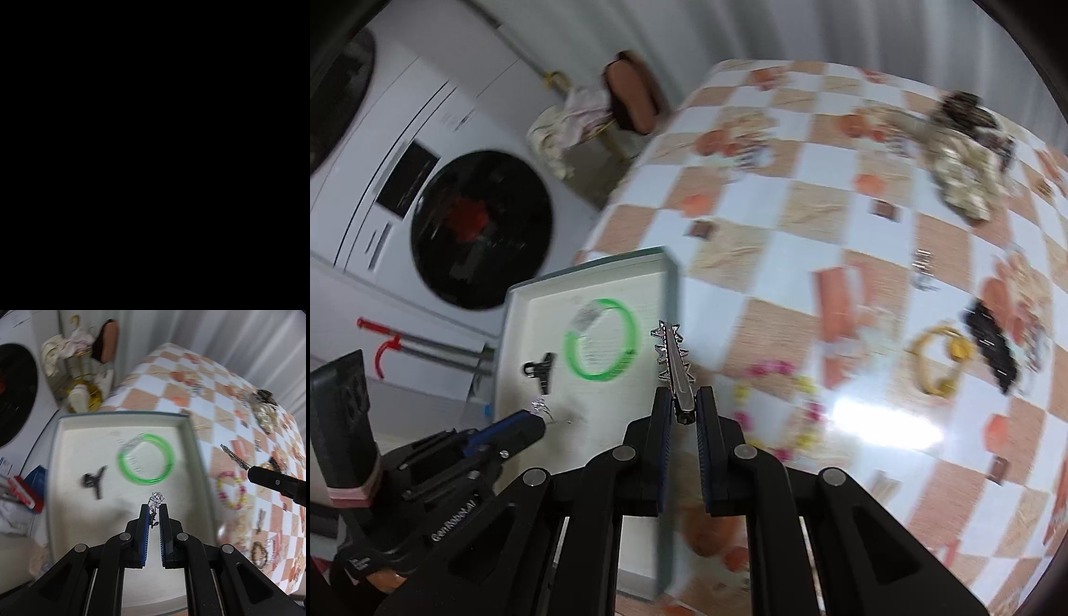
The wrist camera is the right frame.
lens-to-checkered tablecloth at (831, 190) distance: 228 mm
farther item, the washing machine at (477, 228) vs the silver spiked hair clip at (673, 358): The washing machine
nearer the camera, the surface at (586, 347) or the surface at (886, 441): The surface at (886, 441)
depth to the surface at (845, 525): 48 mm
